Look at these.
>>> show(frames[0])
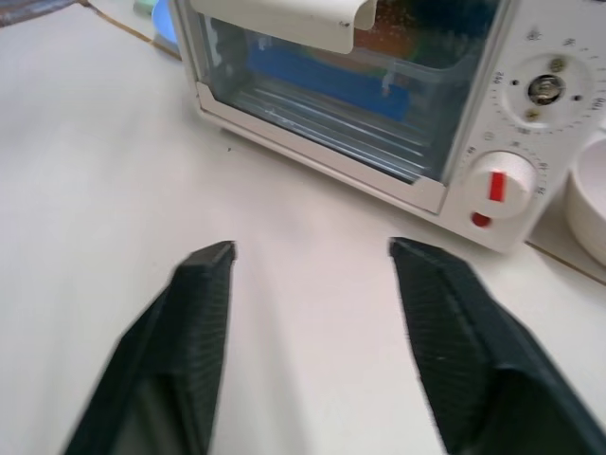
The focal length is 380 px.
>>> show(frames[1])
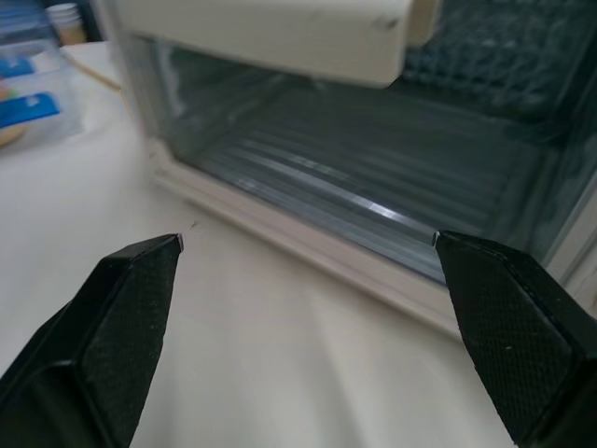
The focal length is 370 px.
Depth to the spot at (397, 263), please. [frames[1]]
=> around 18.5 centimetres
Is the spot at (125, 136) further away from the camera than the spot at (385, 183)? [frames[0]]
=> yep
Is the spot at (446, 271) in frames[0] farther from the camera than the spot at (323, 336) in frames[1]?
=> nope
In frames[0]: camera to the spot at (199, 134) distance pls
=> around 41.1 centimetres
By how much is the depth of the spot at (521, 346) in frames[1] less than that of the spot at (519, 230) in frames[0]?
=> 16.7 centimetres
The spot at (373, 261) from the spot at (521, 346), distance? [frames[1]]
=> around 12.3 centimetres
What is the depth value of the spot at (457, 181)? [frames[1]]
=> around 25.9 centimetres
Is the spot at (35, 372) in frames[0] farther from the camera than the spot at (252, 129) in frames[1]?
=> nope
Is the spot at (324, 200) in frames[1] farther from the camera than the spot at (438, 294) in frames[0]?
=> yep
